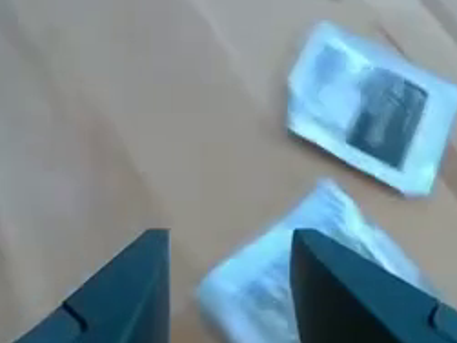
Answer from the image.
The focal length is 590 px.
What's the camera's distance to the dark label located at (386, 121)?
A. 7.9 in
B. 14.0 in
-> A. 7.9 in
